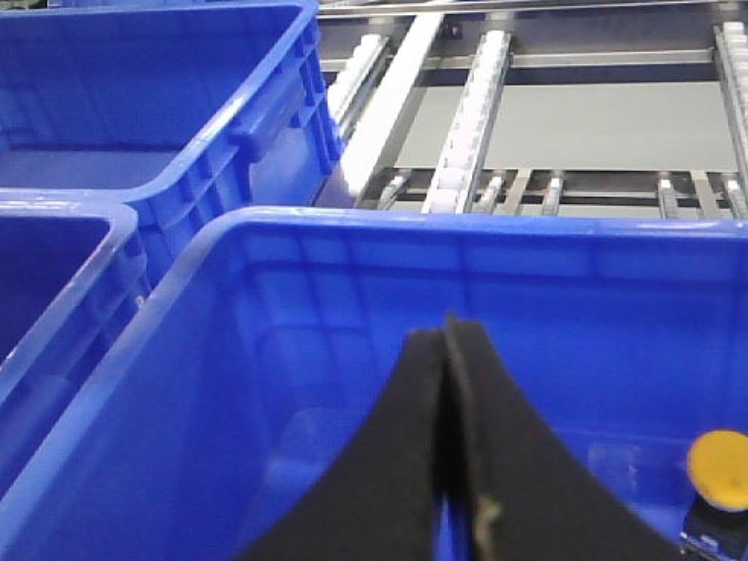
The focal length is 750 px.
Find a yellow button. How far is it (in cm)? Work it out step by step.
Position in the image: (732, 470)
Edges: (731, 430), (731, 511)
Apparent size = 511 - 430 = 81 px
Actual size ≈ 3.8 cm
Distance from the camera = focal length × actual size / apparent size = 750 × 3.8 / 81 = 35.2 cm
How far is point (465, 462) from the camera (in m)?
0.083
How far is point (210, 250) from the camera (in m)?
0.409
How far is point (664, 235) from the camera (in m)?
0.373
